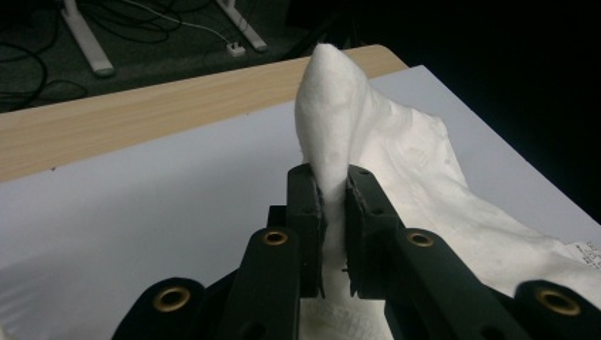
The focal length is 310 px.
What's the length of the vector from pixel (169, 48) to pixel (292, 34), in centimeters?
68.4cm.
Of pixel (169, 48) and pixel (146, 102), which sits deeper in the scene?
Pixel (169, 48).
Tell me how far into the scene pixel (292, 34) sits, measured from the camera. (Unit: centimeters)
173.2cm.
Tell me if pixel (275, 200) is nearer to the camera than 60cm. Write 1 for yes and 0 for no.
1
